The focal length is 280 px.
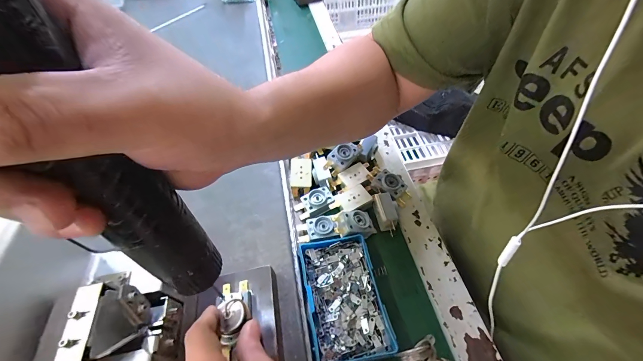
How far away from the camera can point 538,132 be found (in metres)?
0.224

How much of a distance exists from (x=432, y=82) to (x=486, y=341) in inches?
9.66

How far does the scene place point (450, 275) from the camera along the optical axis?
0.972ft

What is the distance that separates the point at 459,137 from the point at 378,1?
44.28 inches

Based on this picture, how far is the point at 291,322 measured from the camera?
254 mm

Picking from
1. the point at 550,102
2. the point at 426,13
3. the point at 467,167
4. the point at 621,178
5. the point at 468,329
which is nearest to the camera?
the point at 621,178

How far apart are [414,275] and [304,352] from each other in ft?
0.487

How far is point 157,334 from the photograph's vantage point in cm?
18.5

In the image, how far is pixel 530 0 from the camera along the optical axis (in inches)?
7.71

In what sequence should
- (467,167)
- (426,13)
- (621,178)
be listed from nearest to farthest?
(621,178) → (426,13) → (467,167)

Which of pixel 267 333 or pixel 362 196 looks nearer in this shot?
pixel 267 333

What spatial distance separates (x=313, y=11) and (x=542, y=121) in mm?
627

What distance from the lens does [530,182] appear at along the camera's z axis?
24.8 cm

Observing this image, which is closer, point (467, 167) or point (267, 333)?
point (267, 333)

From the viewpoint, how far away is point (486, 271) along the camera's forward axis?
293mm

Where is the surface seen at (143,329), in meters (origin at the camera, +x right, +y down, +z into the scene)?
(-0.117, 0.098, 0.186)

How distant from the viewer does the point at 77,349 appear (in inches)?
6.11

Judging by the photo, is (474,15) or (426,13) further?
(426,13)

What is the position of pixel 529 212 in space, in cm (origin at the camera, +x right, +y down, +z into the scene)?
(18.5, 2.8, 25.1)

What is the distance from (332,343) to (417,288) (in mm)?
116

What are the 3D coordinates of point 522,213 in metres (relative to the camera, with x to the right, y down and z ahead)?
(0.183, 0.030, 0.257)

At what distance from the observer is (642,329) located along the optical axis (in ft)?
0.588

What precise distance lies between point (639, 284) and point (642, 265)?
0.017m
